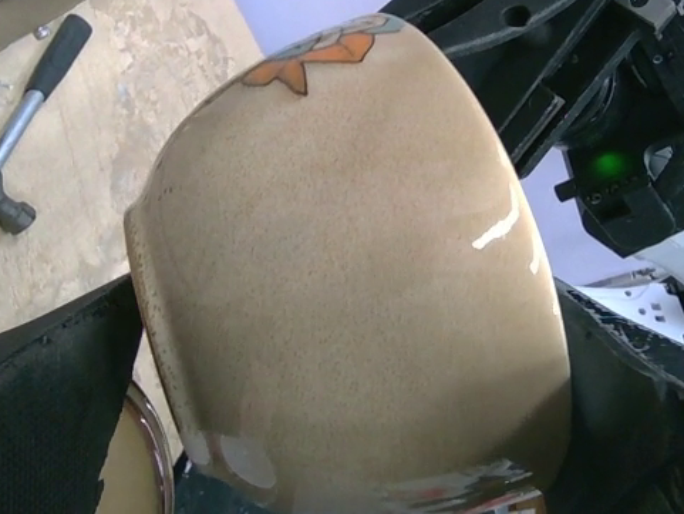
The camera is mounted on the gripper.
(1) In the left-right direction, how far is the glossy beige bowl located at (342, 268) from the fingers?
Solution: right 0.4 centimeters
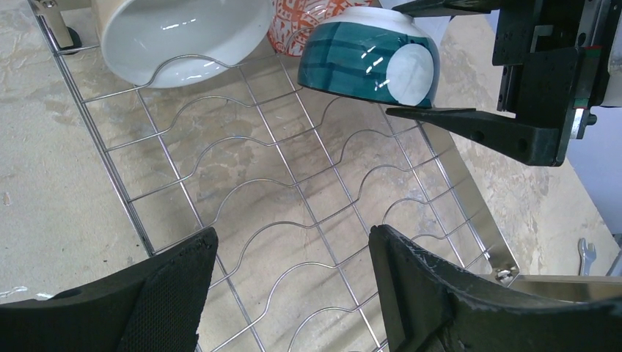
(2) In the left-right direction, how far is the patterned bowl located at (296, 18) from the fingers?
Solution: left 1.1 centimeters
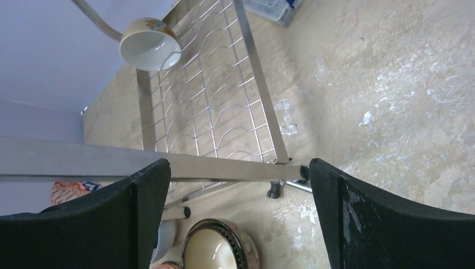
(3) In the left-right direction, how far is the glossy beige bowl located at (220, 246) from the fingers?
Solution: left 3.3 centimeters
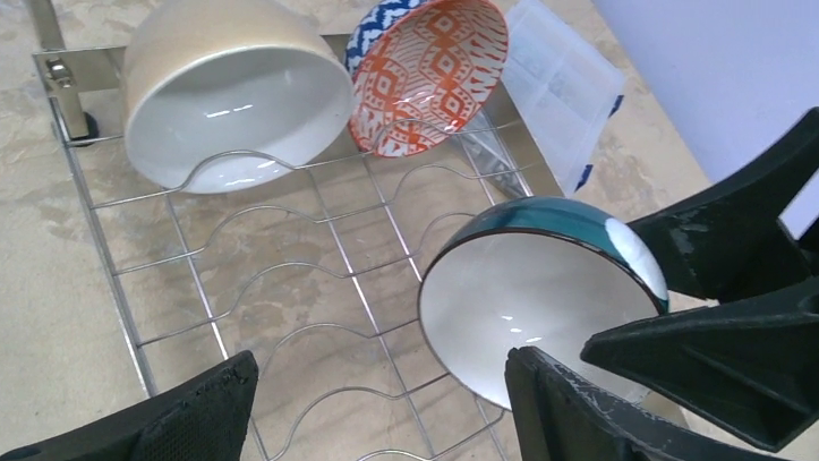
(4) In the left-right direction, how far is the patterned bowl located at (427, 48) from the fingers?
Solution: right 1.6 centimeters
